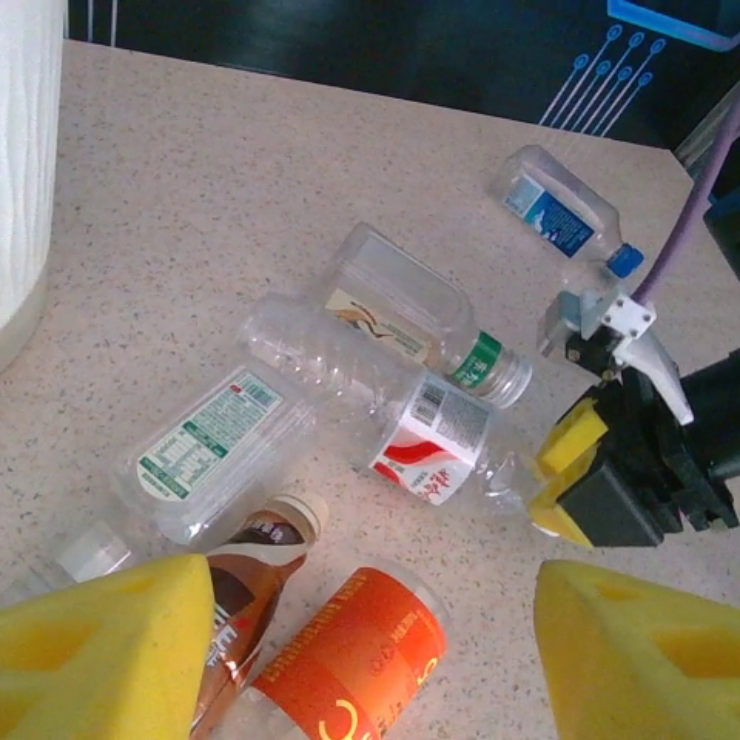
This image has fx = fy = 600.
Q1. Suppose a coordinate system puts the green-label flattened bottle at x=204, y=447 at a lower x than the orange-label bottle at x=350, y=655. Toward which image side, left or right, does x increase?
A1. right

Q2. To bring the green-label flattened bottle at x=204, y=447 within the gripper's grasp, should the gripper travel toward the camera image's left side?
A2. yes

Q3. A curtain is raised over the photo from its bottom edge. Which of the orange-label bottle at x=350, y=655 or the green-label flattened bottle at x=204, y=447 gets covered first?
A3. the orange-label bottle

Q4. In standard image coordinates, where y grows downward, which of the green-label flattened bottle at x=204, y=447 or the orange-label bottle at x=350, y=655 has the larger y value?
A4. the orange-label bottle

